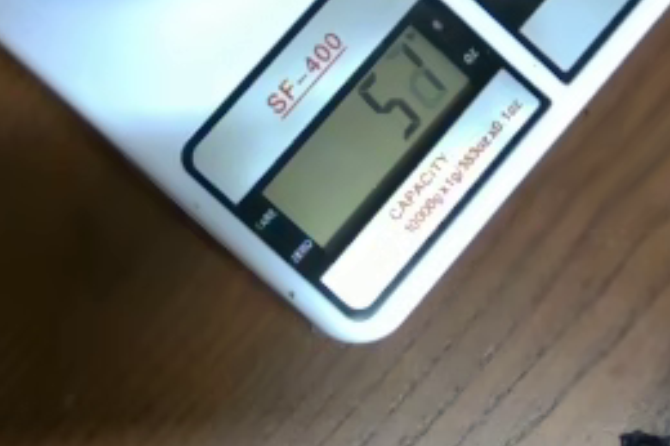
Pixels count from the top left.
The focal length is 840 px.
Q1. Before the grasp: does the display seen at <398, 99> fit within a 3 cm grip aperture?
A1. Yes.

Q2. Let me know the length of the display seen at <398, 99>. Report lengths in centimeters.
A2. I'd put the display seen at <398, 99> at 5.1 cm.

